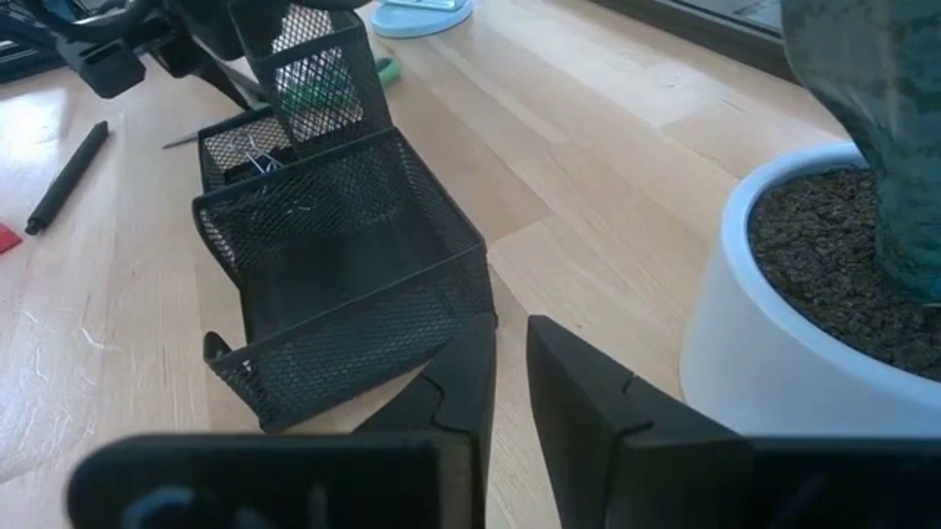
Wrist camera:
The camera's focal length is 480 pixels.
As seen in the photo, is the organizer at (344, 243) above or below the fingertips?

above

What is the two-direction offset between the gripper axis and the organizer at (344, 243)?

left 7.9 centimetres, down 2.5 centimetres

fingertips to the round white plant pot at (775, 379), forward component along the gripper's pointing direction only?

1.1 centimetres

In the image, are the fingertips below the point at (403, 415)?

no

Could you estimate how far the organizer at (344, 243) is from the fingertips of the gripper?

17.5 centimetres

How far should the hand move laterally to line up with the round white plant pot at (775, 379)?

right 7.0 centimetres

